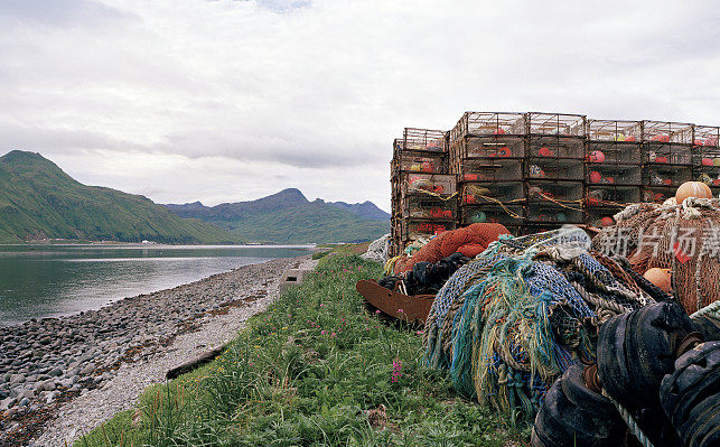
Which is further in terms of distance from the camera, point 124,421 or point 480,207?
point 480,207

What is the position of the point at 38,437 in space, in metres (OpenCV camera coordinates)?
(-6.28, 4.19, 8.34)

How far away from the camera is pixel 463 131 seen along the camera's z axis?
2021 cm

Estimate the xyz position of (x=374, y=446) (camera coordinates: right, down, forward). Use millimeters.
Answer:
(106, 1628, 3118)

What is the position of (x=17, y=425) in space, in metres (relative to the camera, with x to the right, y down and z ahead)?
(-7.41, 4.36, 9.23)

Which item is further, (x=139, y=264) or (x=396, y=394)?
(x=139, y=264)

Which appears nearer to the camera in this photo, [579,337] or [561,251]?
[579,337]

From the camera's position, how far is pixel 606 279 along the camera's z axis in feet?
15.3

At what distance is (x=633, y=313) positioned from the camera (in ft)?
7.86

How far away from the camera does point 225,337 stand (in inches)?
557

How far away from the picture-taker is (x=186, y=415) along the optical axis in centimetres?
443

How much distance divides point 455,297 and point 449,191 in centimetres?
1547

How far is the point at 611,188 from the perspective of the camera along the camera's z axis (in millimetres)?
21541

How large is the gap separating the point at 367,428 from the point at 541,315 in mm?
1860

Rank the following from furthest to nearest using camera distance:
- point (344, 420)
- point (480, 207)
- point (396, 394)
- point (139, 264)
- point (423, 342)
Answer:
point (139, 264) > point (480, 207) > point (423, 342) > point (396, 394) > point (344, 420)

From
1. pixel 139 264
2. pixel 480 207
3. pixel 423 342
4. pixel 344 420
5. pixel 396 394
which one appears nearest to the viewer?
pixel 344 420

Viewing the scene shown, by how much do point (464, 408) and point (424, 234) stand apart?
15.1 meters

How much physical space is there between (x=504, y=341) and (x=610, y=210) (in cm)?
2011

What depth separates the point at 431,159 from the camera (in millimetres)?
22494

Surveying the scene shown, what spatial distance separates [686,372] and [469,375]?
9.47ft

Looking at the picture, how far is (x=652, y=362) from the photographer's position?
2.11m

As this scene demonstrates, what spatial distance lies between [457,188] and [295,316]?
12.7 meters

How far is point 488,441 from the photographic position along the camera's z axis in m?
3.61
